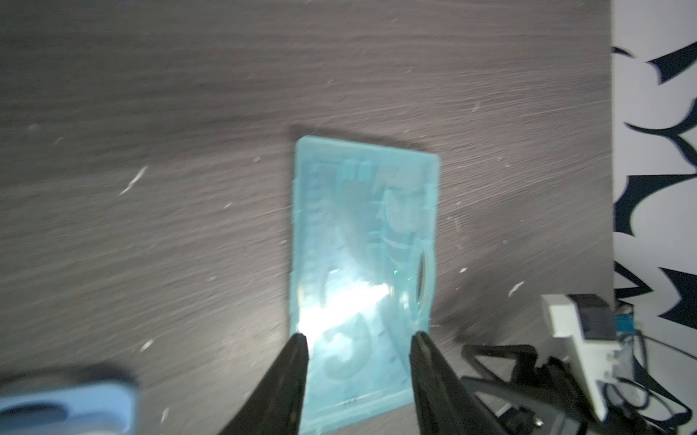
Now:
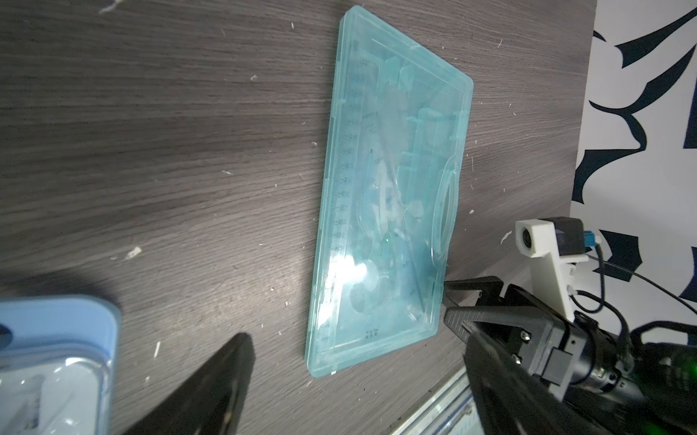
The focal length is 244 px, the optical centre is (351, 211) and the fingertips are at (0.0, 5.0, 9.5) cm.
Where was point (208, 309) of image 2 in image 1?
[202, 382]
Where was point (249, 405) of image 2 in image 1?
out of view
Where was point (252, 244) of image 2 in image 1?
[235, 328]
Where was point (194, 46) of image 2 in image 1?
[184, 195]
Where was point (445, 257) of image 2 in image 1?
[427, 322]
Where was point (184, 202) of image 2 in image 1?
[180, 304]
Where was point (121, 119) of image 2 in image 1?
[136, 256]
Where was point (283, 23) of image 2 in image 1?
[250, 159]
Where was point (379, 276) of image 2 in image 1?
[354, 346]
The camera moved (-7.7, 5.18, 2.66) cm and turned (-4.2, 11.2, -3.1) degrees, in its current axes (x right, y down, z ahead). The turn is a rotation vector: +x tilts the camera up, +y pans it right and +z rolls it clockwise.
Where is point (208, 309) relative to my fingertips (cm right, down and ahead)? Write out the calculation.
Same point in image 1: (202, 382)
Lens distortion: small
With the camera's turn undone = (202, 382) rotated by (4.2, -11.2, 3.1) degrees = (127, 370)
Shift in x = 127 - 208 = -81 px
Pixels from centre = 127 - 351 = -224 px
Depth = (focal length * move right - pixels from centre * move ahead) / shift = (244 * (-7.7) - (-224) * 2.66) / (-81) = (-1878.8 - (-595.84)) / (-81) = -1282.96 / (-81) = 15.8 cm
Right of the camera: about -9.3 cm
Down from the camera: about 6.0 cm
Offset = (right, down, depth) - fingertips = (-9.3, 6.0, 15.8) - (0.0, 5.0, 9.5) = (-9.3, 1.0, 6.3) cm
Between the fingers? no
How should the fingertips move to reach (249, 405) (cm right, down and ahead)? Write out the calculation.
Same point in image 1: out of view, so can't triangulate
Depth by eye: about 17.9 cm
Right of the camera: about -7.5 cm
Down from the camera: about 13.4 cm
Offset = (right, down, depth) - fingertips = (-7.5, 13.4, 17.9) - (0.0, 5.0, 9.5) = (-7.5, 8.4, 8.4) cm
Between the fingers? no
